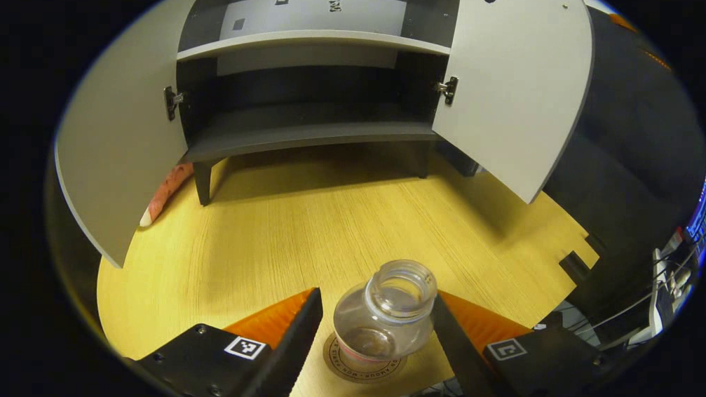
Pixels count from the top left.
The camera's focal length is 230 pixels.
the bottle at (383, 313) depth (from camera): 0.098 m.
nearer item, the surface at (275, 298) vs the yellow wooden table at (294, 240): The surface at (275, 298).
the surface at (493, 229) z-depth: 0.315 m.
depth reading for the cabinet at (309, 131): 0.320 m.
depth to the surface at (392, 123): 0.367 m.
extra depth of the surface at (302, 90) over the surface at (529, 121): 0.302 m.
